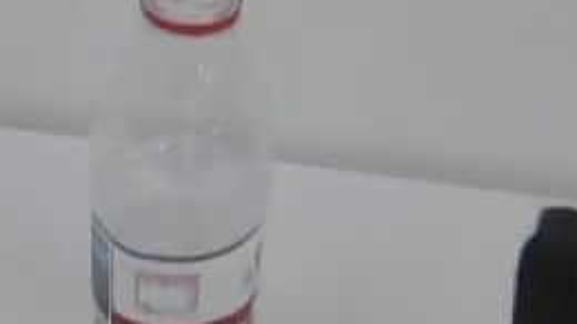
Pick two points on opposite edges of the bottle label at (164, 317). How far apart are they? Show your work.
Real size ~ 5.7 cm
Edge pixels: (97, 313), (252, 323)
Size in the image = sqrt((252 - 97)**2 + (323 - 313)**2) = 155 px
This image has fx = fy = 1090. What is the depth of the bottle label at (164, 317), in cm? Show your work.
Distance from the camera = focal length * real size / size in the image = 1090 * 5.7 / 155 = 40.1 cm
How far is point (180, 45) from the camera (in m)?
0.340
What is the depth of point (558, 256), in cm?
10.6
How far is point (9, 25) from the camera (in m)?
0.561
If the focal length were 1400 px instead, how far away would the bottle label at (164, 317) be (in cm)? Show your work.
Distance from the camera = focal length * real size / size in the image = 1400 * 5.7 / 155 = 51.5 cm
